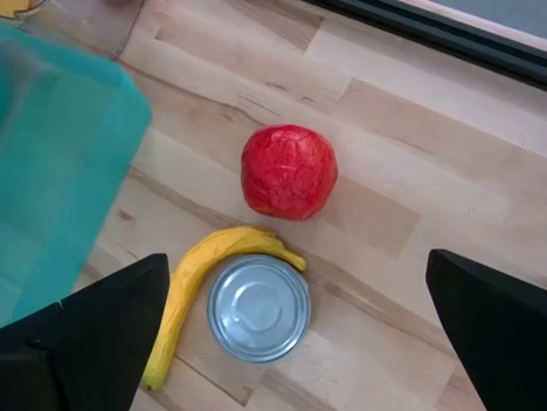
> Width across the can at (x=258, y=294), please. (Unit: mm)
85 mm
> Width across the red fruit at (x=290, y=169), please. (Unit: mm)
72 mm
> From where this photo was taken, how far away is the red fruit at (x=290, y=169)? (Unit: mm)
276 mm
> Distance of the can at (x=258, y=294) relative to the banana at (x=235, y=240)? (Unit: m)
0.049 m
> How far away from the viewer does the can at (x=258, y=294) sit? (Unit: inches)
12.3 in
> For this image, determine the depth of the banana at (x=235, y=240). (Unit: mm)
323 mm
